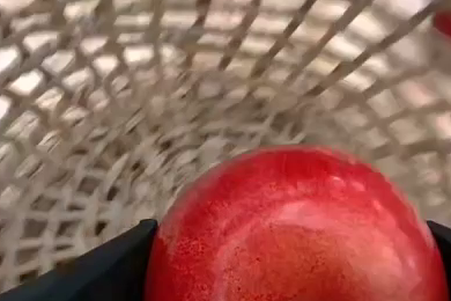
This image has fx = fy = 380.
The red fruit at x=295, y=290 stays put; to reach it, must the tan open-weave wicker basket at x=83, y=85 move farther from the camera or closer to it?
closer
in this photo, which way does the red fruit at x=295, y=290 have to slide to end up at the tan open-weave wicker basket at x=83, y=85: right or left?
left
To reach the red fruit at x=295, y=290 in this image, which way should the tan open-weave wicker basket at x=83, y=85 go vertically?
down
